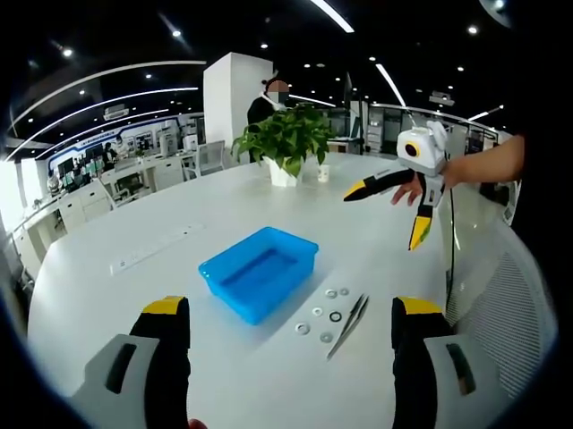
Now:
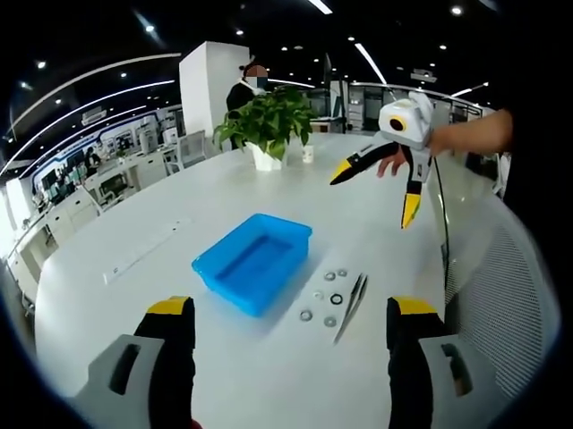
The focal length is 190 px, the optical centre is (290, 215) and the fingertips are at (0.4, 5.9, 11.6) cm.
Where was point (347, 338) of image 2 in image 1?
[342, 353]
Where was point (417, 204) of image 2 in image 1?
[427, 227]
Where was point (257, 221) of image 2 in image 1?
[267, 234]
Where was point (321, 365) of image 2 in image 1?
[313, 377]
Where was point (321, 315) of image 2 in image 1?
[318, 331]
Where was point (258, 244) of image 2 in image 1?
[265, 256]
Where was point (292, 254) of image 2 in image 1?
[297, 269]
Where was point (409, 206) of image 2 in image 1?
[418, 229]
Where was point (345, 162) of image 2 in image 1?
[360, 182]
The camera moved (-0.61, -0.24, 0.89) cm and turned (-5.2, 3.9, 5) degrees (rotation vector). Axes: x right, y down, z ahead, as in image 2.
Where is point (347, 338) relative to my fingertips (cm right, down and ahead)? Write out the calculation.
Match in image 1: (342, 353)
Lens distortion: too large to triangulate
Depth ≈ 19.0 cm
Right of the camera ≈ 7.0 cm
Down from the camera ≈ 15.2 cm
Offset = (right, down, depth) - fingertips = (7.0, 15.2, 19.0) - (0.4, 5.9, 11.6) = (6.6, 9.3, 7.4) cm
Would closing now pinch that exact spot? no
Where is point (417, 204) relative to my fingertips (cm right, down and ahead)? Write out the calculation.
Match in image 1: (427, 227)
Lens distortion: too large to triangulate
Depth ≈ 22.9 cm
Right of the camera ≈ 18.4 cm
Down from the camera ≈ -1.6 cm
Offset = (right, down, depth) - fingertips = (18.4, -1.6, 22.9) - (0.4, 5.9, 11.6) = (18.0, -7.5, 11.3) cm
Would closing now pinch that exact spot? no
